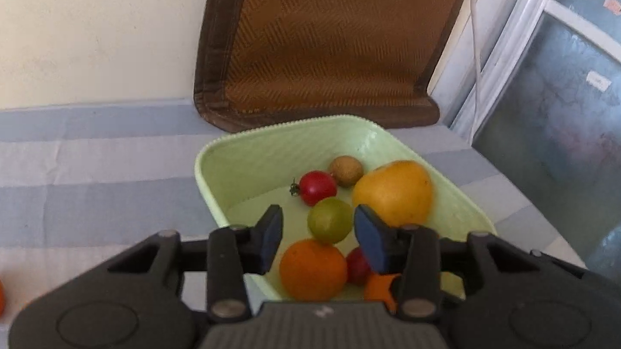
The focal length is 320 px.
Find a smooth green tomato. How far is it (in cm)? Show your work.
Position in the image: (329, 219)
Opposite edges: (330, 197), (330, 244)
Span in pixels = 244 - 197 = 47 px
Real span: about 2.9 cm
Distance = focal length * real span / span in pixels = 320 * 2.9 / 47 = 19.7 cm
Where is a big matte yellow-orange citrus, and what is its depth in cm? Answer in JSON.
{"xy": [393, 193], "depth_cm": 21.4}
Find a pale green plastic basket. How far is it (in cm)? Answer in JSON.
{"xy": [246, 160], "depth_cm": 22.9}
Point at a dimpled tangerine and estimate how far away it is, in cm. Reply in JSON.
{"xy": [312, 269], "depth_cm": 17.1}
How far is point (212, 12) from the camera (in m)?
0.287
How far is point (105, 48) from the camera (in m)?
0.263
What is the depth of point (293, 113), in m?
0.375
